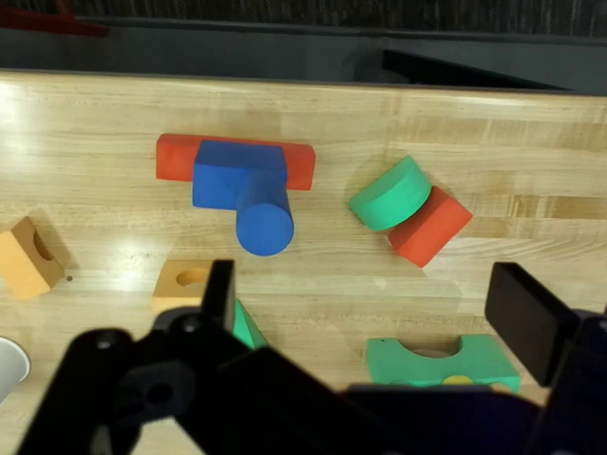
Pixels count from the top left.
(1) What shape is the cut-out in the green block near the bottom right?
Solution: A half-circle
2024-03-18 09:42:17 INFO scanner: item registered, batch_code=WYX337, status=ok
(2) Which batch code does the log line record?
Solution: WYX337
(3) The blue cylinder located at (263, 229) or the red block located at (431, 229), which one's closer?
Solution: blue cylinder
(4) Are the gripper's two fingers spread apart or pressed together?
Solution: Spread apart
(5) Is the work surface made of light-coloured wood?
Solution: Yes
